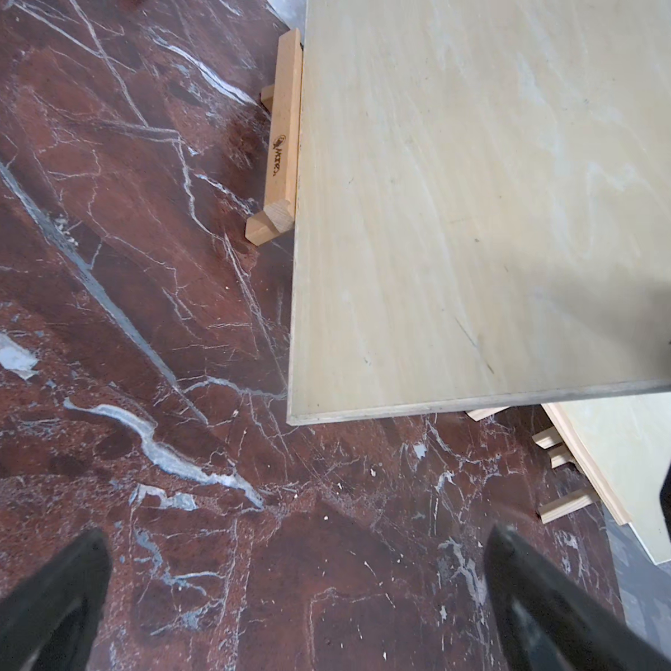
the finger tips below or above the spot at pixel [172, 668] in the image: above
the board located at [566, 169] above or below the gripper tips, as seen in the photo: above
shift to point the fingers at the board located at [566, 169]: 13.7 cm right, 7.2 cm up
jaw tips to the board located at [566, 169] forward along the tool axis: 14.2 cm
